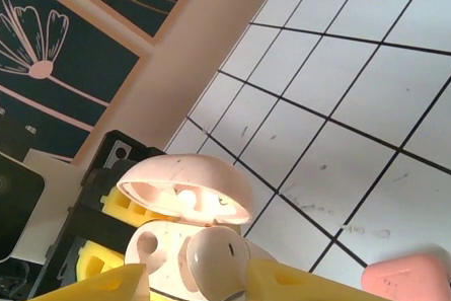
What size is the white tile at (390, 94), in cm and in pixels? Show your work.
Actual span ≈ 9.4 cm
Endpoints: (365, 130), (422, 51)
Span in the image = √((422 - 365)² + (130 - 51)²) = 97 px
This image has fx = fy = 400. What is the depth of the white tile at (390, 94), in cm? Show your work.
Distance from the camera = focal length × actual span / span in the image = 400 × 9.4 / 97 = 38.8 cm
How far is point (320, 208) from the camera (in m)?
0.395
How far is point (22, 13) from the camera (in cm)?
65.9
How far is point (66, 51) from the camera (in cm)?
70.1
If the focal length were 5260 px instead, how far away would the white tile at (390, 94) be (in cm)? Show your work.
Distance from the camera = focal length × actual span / span in the image = 5260 × 9.4 / 97 = 509.7 cm
